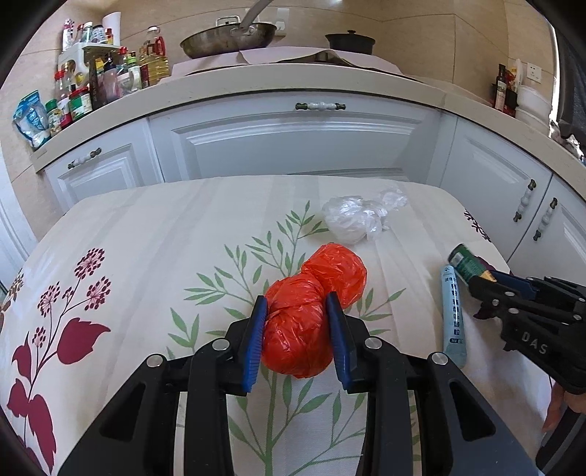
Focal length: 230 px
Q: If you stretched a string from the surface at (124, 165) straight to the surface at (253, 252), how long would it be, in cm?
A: approx. 45.3 cm
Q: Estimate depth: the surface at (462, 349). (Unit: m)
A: approx. 0.115 m
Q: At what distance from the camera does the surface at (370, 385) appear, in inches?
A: approx. 2.4 in
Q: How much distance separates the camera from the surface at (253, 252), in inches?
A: approx. 7.8 in
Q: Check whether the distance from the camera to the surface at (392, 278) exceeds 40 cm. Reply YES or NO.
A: NO
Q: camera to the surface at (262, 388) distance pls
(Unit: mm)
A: approx. 113 mm
